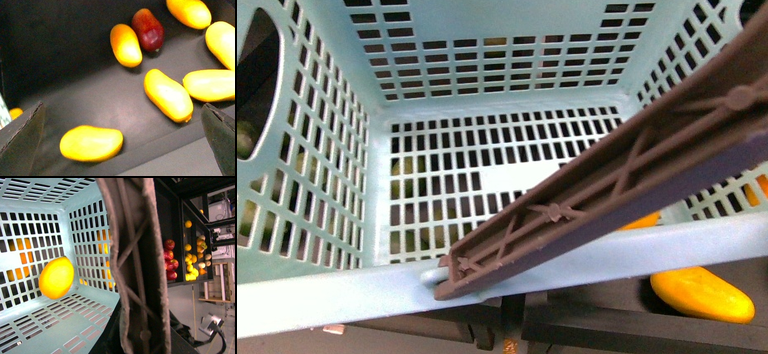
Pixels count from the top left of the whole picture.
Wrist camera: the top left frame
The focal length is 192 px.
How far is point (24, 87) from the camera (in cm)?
48.7
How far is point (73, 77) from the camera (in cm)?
46.8
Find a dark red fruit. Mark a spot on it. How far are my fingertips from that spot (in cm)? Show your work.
Where the fingertips would meet: pixel (122, 109), depth ≈ 10.0 cm
Dark red fruit: pixel (148, 28), depth ≈ 43.1 cm
Forward = object depth - fingertip depth = 43.1 - 10.0 = 33.1 cm
Right of the fingertips ≈ 8.4 cm
Down from the fingertips ≈ -10.7 cm
Straight-line distance = sqrt(forward^2 + right^2 + down^2) = sqrt(33.1^2 + 8.4^2 + (-10.7)^2) = 35.8 cm
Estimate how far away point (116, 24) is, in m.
0.522
